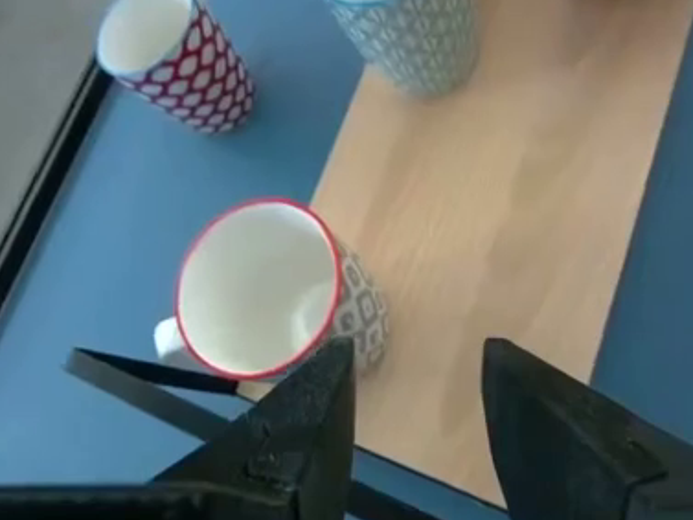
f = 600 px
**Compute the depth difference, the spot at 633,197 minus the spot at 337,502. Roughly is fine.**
About 24 centimeters

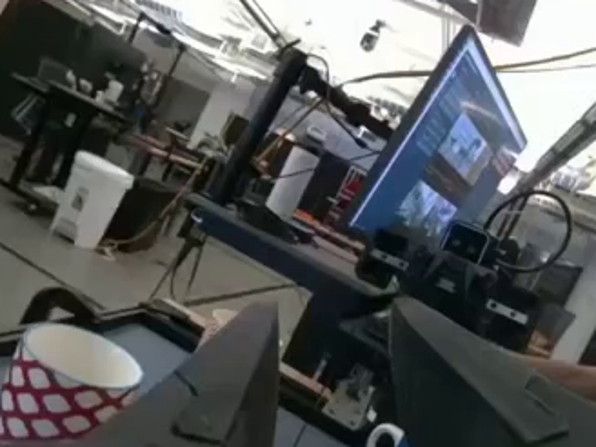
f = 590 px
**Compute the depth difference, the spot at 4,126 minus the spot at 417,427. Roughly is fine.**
About 390 centimeters

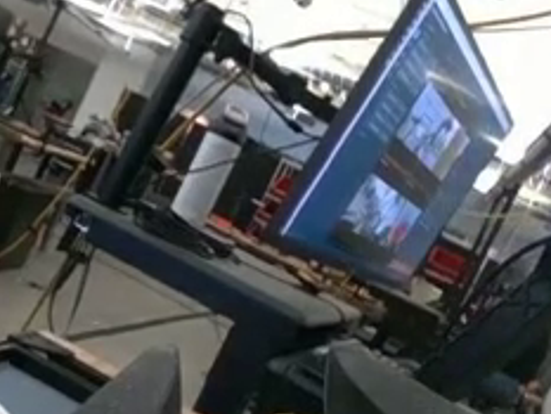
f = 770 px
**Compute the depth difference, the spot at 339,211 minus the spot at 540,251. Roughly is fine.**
About 43 centimeters

